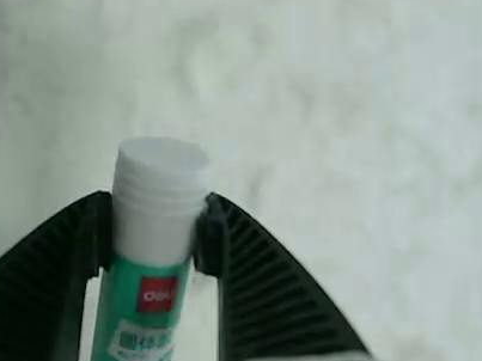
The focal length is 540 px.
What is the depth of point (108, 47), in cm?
22.9
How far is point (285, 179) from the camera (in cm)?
22.1
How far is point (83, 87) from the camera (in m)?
0.231
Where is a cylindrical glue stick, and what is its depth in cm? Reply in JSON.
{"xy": [163, 172], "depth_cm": 12.3}
